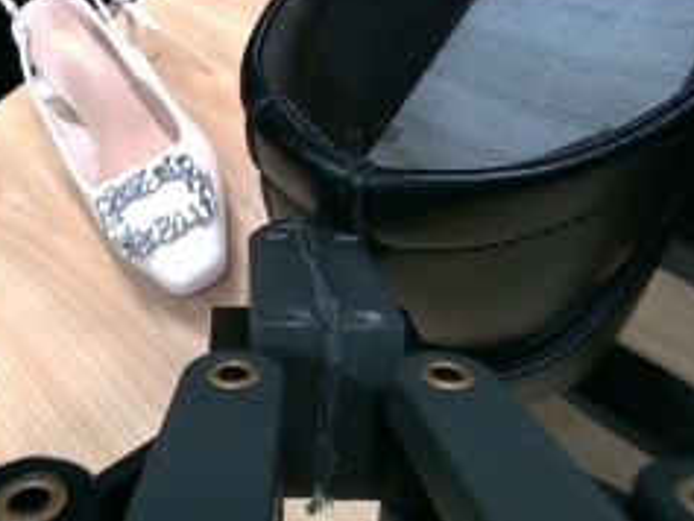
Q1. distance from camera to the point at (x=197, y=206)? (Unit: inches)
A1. The camera is 11.9 in from the point at (x=197, y=206).

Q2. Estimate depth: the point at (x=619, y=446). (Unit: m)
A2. 0.258 m or so.

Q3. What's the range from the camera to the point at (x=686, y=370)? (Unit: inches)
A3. 10.6 in.

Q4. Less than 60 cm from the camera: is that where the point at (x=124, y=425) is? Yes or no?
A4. Yes

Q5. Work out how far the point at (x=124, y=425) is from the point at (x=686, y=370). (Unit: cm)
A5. I get 23.6 cm.

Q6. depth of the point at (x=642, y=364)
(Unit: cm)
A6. I'd estimate 26.1 cm.

